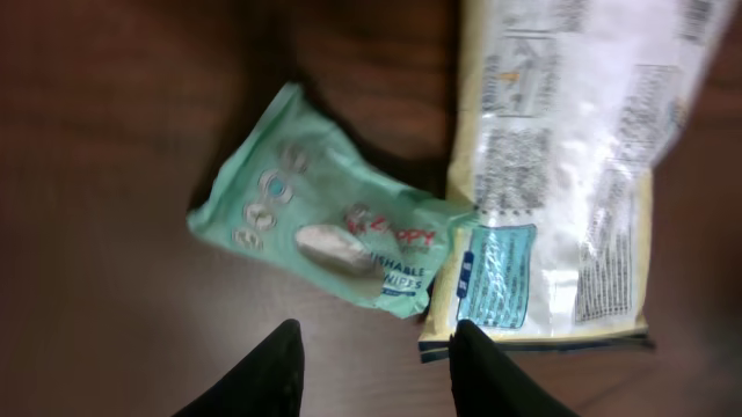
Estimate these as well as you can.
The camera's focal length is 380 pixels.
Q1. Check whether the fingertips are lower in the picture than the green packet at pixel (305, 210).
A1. yes

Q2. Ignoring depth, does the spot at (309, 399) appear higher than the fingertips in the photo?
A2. no

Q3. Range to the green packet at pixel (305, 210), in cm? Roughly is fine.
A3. 16cm

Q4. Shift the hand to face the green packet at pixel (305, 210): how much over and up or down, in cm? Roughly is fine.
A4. left 3cm, up 0cm

